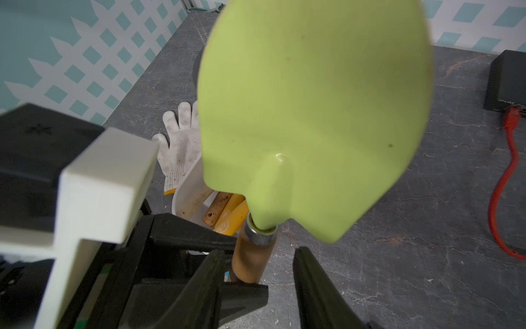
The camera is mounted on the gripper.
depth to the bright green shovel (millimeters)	44
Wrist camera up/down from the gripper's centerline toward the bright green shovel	up
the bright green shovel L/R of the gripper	right
